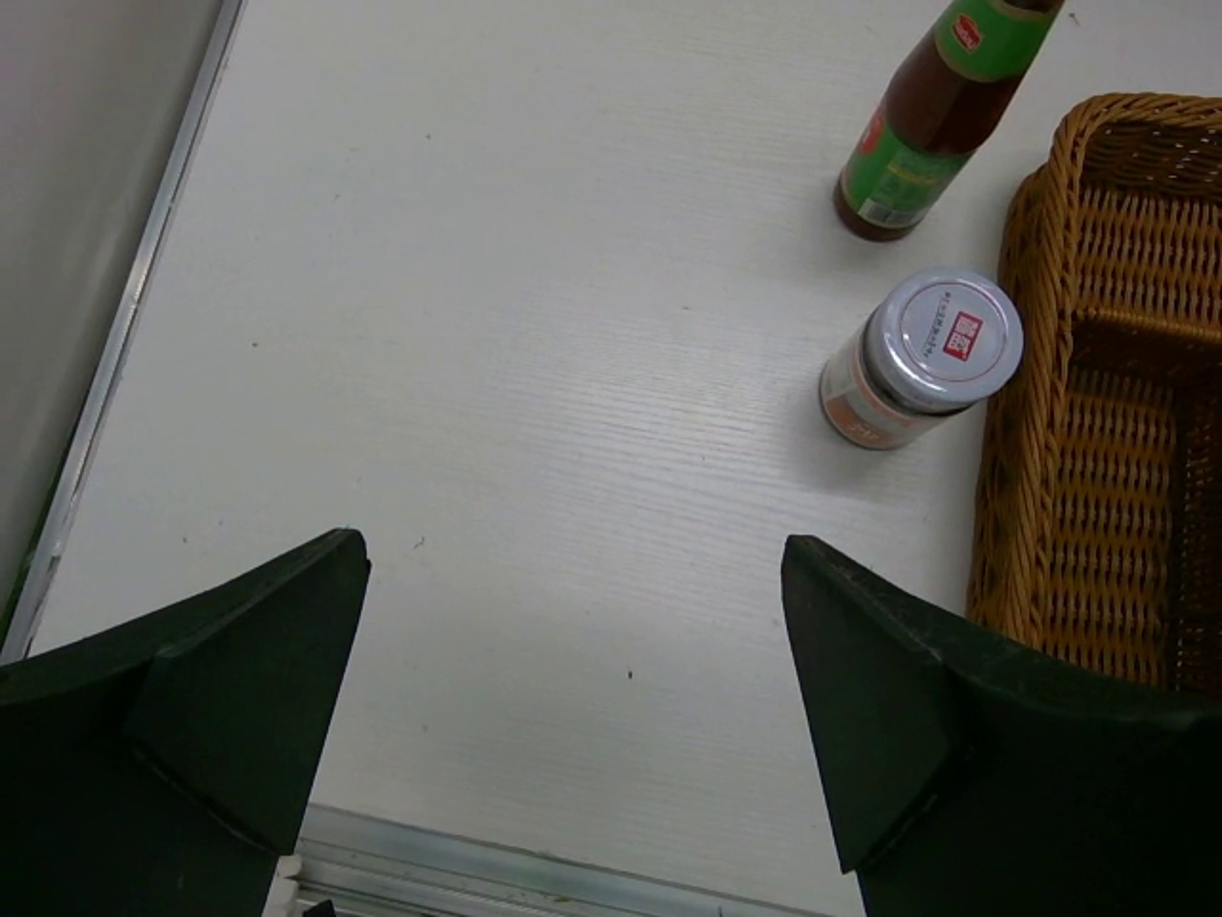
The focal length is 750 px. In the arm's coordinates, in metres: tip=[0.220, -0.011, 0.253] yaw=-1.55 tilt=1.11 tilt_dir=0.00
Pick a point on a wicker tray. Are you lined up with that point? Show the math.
Wicker tray: pixel (1096, 564)
Where the gripper would land if lowered straight down: (578, 604)
Offset right in the picture: about 0.267 m
Offset up in the picture: about 0.018 m
Picture right, in the arm's axes = (cos(yaw), sin(yaw)) = (cos(-1.55), sin(-1.55)) = (0.021, -1.000)
Picture up, in the arm's axes = (-sin(yaw), cos(yaw)) = (1.000, 0.021)
Move = offset right * picture right + offset up * picture up = 0.267 * (0.021, -1.000) + 0.018 * (1.000, 0.021) = (0.024, -0.267) m
New position = tip + move = (0.220, -0.011) + (0.024, -0.267) = (0.244, -0.278) m
Distance to move = sqrt(0.024^2 + (-0.267)^2) = 0.268 m
Lined up (within 0.02 m)? 0.268 >= 0.02, so no
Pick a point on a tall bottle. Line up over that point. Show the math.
Tall bottle: pixel (948, 96)
Where the gripper would land if lowered straight down: (578, 604)
Offset right in the picture: about 0.157 m
Offset up in the picture: about 0.207 m
Picture right, in the arm's axes = (cos(yaw), sin(yaw)) = (cos(-1.55), sin(-1.55)) = (0.021, -1.000)
Picture up, in the arm's axes = (-sin(yaw), cos(yaw)) = (1.000, 0.021)
Move = offset right * picture right + offset up * picture up = 0.157 * (0.021, -1.000) + 0.207 * (1.000, 0.021) = (0.210, -0.153) m
New position = tip + move = (0.220, -0.011) + (0.210, -0.153) = (0.430, -0.164) m
Distance to move = sqrt(0.210^2 + (-0.153)^2) = 0.260 m
Lined up already (within 0.02 m)? 0.260 >= 0.02, so no
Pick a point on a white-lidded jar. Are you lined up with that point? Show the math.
White-lidded jar: pixel (940, 344)
Where the gripper would land if lowered straight down: (578, 604)
Offset right in the picture: about 0.153 m
Offset up in the picture: about 0.103 m
Picture right, in the arm's axes = (cos(yaw), sin(yaw)) = (cos(-1.55), sin(-1.55)) = (0.021, -1.000)
Picture up, in the arm's axes = (-sin(yaw), cos(yaw)) = (1.000, 0.021)
Move = offset right * picture right + offset up * picture up = 0.153 * (0.021, -1.000) + 0.103 * (1.000, 0.021) = (0.106, -0.151) m
New position = tip + move = (0.220, -0.011) + (0.106, -0.151) = (0.326, -0.162) m
Distance to move = sqrt(0.106^2 + (-0.151)^2) = 0.184 m
Lined up (within 0.02 m)? 0.184 >= 0.02, so no
